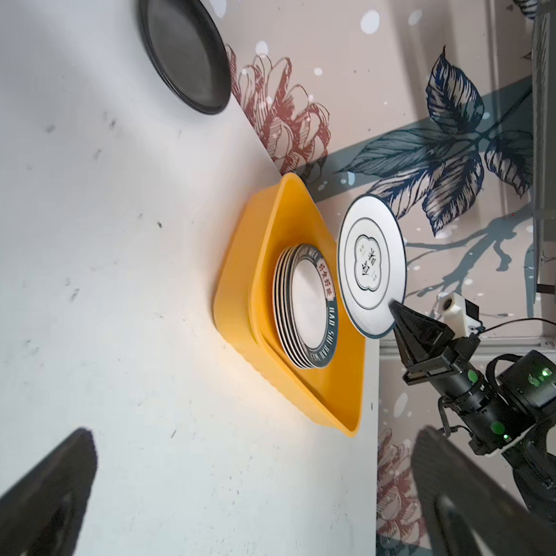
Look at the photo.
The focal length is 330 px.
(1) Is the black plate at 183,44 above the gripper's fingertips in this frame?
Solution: yes
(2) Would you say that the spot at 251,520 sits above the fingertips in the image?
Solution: no
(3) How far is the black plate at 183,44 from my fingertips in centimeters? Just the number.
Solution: 43.6
